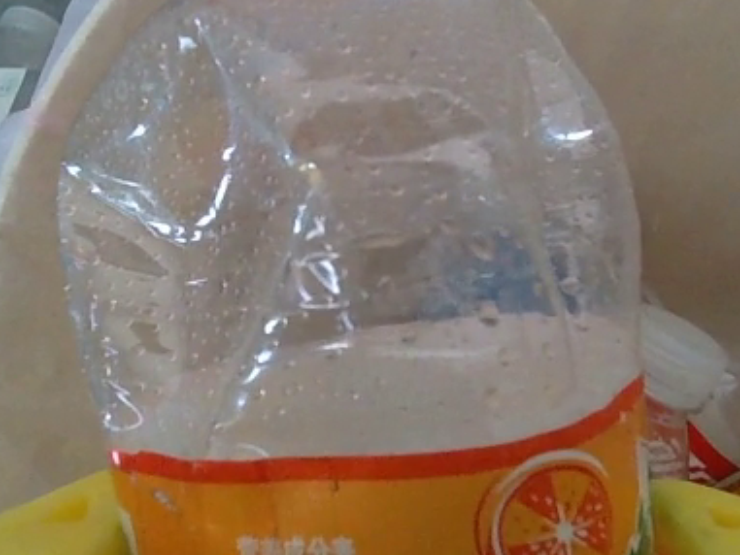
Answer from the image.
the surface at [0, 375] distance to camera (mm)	124
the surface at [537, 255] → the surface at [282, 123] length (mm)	27
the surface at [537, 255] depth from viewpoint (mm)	70
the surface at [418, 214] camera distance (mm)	68
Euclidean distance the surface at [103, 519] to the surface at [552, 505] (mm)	47
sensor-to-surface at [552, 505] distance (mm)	64
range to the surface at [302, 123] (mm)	70
